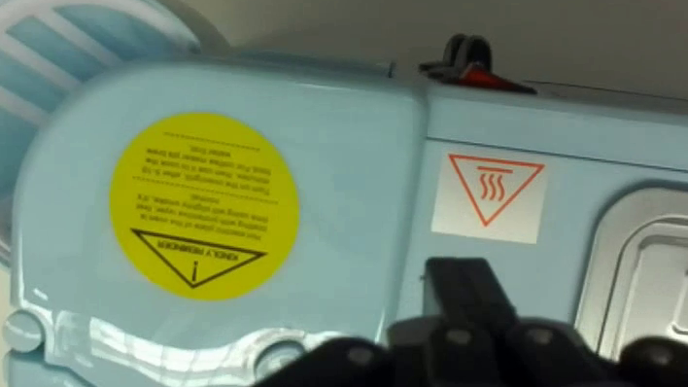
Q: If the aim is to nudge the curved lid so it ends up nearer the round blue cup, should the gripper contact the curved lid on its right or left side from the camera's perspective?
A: right
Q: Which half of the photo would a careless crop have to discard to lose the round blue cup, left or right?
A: left
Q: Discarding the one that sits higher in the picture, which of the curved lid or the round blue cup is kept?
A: the curved lid
